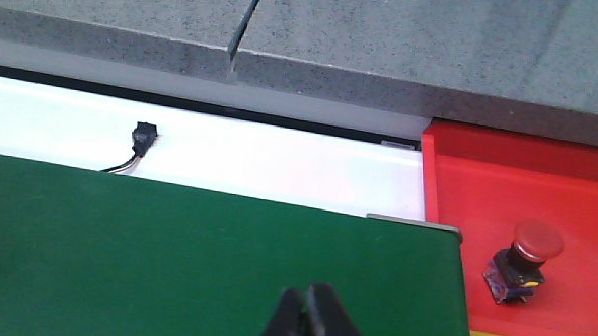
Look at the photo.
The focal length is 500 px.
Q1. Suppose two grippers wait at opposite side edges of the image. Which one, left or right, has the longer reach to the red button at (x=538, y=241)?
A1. left

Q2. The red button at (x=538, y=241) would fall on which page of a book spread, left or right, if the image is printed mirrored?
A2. left

